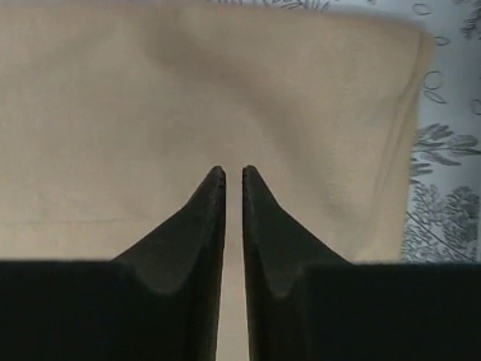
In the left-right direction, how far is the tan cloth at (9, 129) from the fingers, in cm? Roughly 8.9 cm left for the tan cloth at (9, 129).
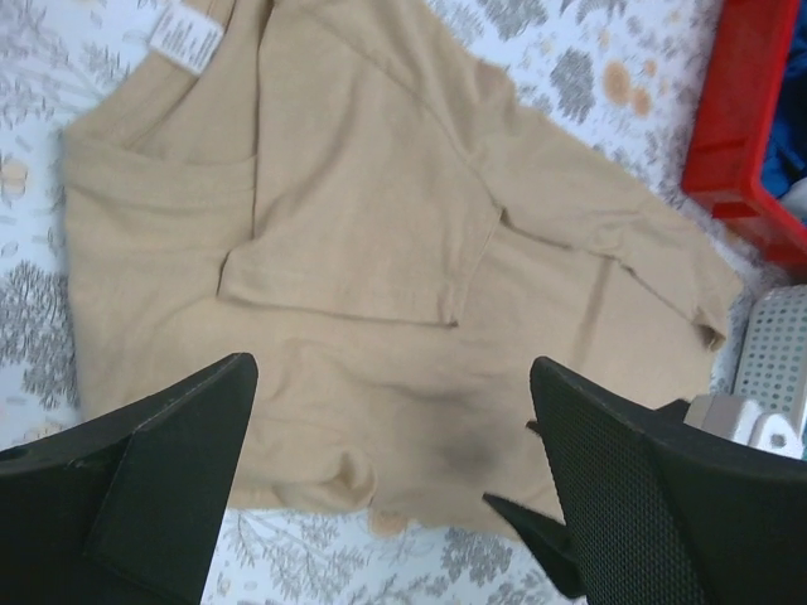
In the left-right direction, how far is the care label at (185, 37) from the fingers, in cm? Roughly 11.4 cm left for the care label at (185, 37).
